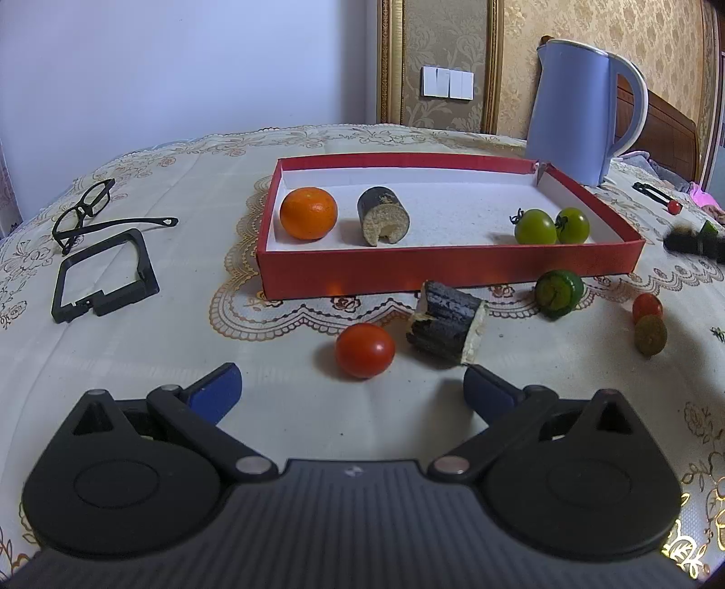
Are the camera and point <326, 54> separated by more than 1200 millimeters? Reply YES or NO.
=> NO.
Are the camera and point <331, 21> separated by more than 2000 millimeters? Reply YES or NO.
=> NO.
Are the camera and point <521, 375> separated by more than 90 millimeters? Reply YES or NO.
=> YES.
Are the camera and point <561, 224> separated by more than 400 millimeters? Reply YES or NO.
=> NO.
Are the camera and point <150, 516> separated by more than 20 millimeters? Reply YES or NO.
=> YES.
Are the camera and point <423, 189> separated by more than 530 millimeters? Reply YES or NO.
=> NO.
